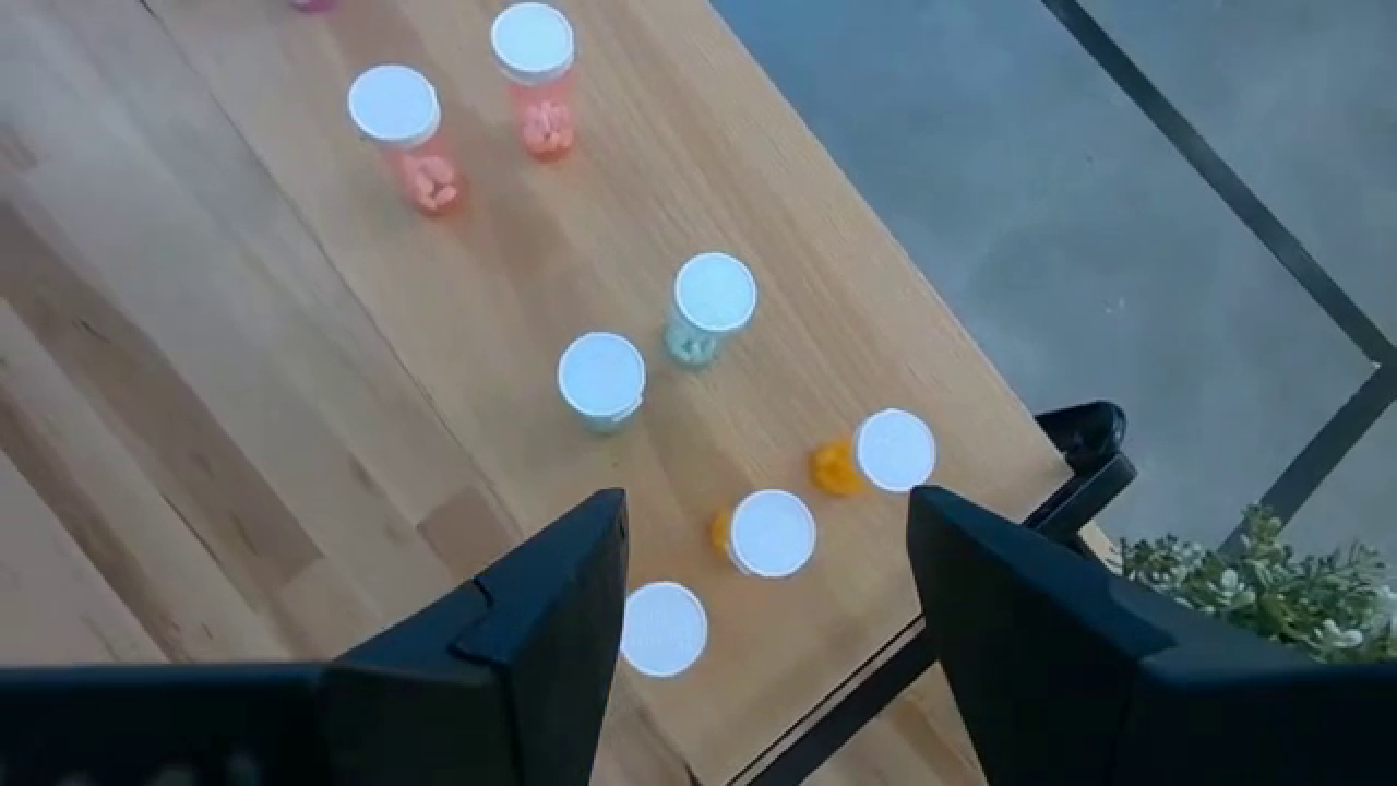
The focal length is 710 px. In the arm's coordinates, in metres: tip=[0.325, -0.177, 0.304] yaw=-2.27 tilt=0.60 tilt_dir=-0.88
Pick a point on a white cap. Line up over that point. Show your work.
White cap: pixel (666, 621)
Going straight down, the gripper lands at: (687, 541)
Error right in the image: about -0.011 m
Error up in the image: about -0.025 m
Image right, in the arm's axes = (cos(yaw), sin(yaw)) = (cos(-2.27), sin(-2.27)) = (-0.644, -0.765)
Image up, in the arm's axes = (-sin(yaw), cos(yaw)) = (0.765, -0.644)
Move = error right * image right + error up * image up = -0.011 * (-0.644, -0.765) + (-0.025) * (0.765, -0.644) = (-0.012, 0.025) m
New position = tip + move = (0.325, -0.177) + (-0.012, 0.025) = (0.313, -0.152) m
Distance to move = sqrt((-0.012)^2 + 0.025^2) = 0.028 m
Lined up already (within 0.02 m)? 0.028 >= 0.02, so no
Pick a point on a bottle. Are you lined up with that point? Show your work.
Bottle: pixel (396, 110)
Going straight down, the gripper lands at: (687, 541)
Error right in the image: about -0.099 m
Error up in the image: about 0.128 m
Image right, in the arm's axes = (cos(yaw), sin(yaw)) = (cos(-2.27), sin(-2.27)) = (-0.644, -0.765)
Image up, in the arm's axes = (-sin(yaw), cos(yaw)) = (0.765, -0.644)
Move = error right * image right + error up * image up = -0.099 * (-0.644, -0.765) + 0.128 * (0.765, -0.644) = (0.162, -0.007) m
New position = tip + move = (0.325, -0.177) + (0.162, -0.007) = (0.487, -0.184) m
Distance to move = sqrt(0.162^2 + (-0.007)^2) = 0.162 m
Lined up (within 0.02 m)? 0.162 >= 0.02, so no
